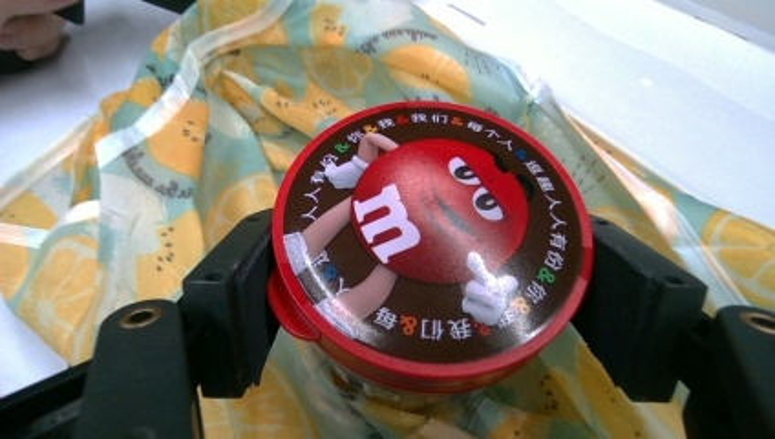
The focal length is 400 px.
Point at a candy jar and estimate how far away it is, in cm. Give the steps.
Location: (430, 238)
Endpoints: (281, 319), (568, 175)
Size in pixels = √((568 − 281)² + (319 − 175)²) = 321 px
Real size ≈ 6.8 cm
Distance = focal length × real size / size in pixels = 400 × 6.8 / 321 = 8.5 cm
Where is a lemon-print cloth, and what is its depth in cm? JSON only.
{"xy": [156, 145], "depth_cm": 12.7}
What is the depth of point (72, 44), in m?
0.259
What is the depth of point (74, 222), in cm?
12.6
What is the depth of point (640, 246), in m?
0.079
